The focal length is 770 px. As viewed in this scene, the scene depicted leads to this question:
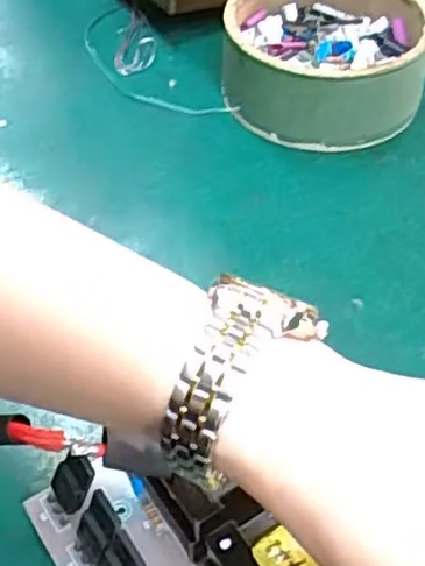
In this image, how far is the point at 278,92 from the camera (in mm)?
421

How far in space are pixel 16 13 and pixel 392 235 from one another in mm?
308

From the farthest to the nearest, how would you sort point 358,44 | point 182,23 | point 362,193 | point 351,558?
1. point 182,23
2. point 358,44
3. point 362,193
4. point 351,558

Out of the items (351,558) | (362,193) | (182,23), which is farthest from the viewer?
(182,23)

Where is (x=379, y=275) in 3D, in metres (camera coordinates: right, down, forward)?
(0.082, -0.004, 0.381)

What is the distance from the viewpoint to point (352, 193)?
1.383ft

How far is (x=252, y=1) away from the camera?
0.471 meters

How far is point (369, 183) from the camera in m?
0.427

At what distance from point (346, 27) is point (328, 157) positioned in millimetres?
88

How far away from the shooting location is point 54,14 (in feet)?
1.745

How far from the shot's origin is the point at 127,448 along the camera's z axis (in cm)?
25.8

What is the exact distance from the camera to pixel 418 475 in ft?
0.599

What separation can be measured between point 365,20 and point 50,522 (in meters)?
0.342

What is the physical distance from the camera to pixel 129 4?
54.4cm

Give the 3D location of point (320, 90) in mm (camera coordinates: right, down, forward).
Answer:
(58, -104, 413)

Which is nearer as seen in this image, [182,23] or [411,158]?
[411,158]

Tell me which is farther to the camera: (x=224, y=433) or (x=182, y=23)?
(x=182, y=23)

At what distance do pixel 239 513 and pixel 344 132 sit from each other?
24.7 cm

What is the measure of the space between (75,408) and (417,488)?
10.0 cm

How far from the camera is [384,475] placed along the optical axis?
180 millimetres

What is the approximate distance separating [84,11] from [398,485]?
44.7 centimetres

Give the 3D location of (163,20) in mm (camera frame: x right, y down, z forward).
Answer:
(-33, -180, 526)

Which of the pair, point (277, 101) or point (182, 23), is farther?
point (182, 23)
